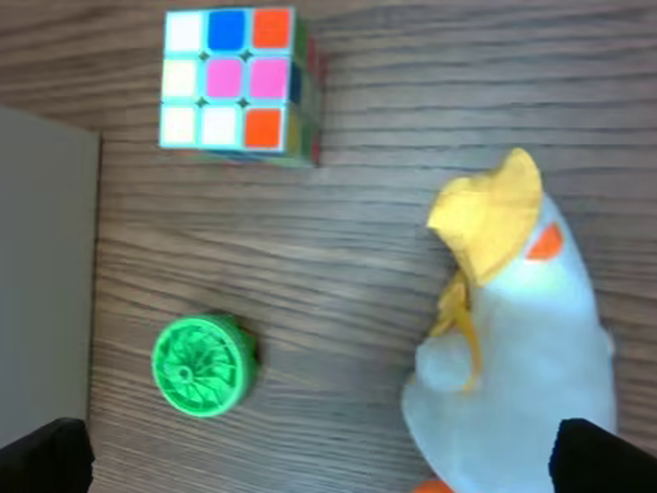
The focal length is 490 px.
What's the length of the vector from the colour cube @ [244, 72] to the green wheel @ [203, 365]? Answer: Approximately 13.7 cm
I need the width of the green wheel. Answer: Approximately 5.3 cm
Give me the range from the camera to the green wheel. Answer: Approximately 24.1 cm
